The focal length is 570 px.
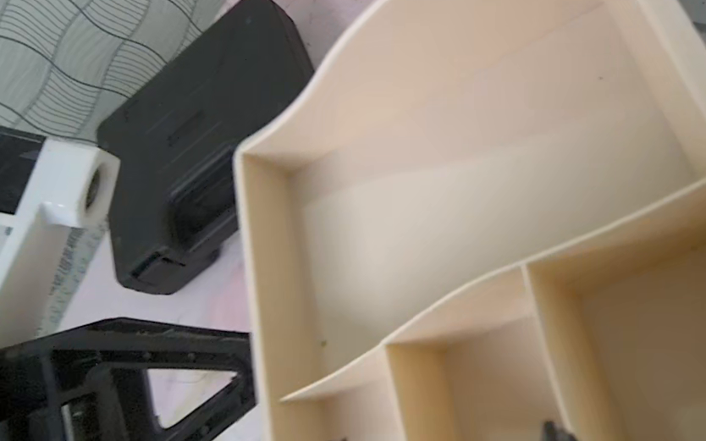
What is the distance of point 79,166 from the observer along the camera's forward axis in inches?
9.72

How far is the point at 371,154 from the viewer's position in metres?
0.218

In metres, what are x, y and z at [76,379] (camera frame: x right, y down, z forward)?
(-0.094, 0.050, 0.224)

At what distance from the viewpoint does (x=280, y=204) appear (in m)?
0.230

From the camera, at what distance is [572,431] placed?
11.7 cm

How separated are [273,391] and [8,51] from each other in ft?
1.787

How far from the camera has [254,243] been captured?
0.216 m

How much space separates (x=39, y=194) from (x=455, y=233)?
0.538 ft

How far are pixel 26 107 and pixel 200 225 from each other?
22.9cm

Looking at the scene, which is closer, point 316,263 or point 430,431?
point 430,431

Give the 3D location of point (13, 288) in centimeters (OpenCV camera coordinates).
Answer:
(-12.6, 2.2, 24.3)

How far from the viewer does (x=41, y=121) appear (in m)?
0.643

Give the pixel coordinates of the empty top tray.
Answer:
(691, 377)

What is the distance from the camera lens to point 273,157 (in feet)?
0.749

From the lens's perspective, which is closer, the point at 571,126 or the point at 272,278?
the point at 571,126

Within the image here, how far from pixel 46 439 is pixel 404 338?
0.133 m

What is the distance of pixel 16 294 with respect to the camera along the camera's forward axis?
0.246 m

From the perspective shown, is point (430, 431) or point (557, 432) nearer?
point (557, 432)
